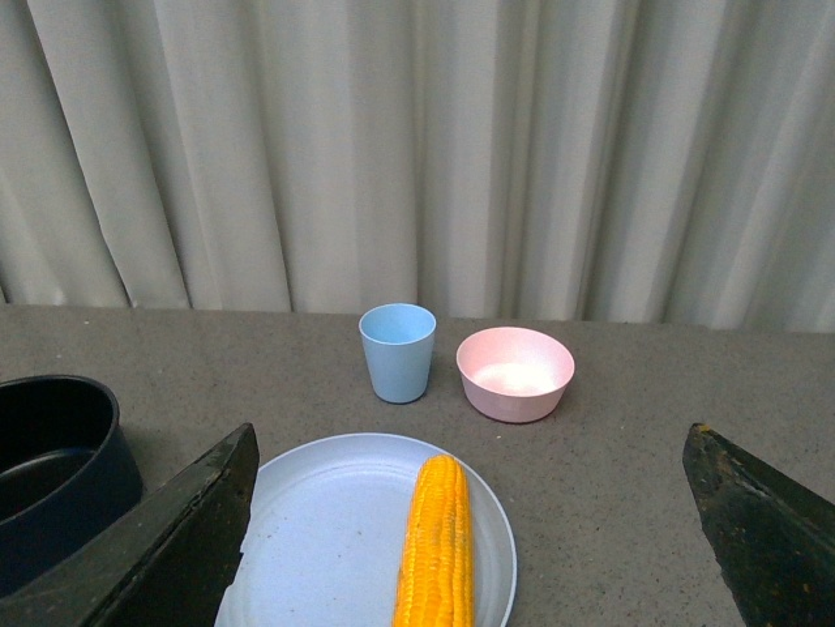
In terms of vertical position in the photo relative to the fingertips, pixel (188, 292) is further up.
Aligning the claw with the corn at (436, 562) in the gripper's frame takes 0.3 centimeters right and 22.8 centimeters down.
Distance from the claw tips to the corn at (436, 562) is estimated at 26.3 centimeters.
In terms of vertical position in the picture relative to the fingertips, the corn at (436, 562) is further down.
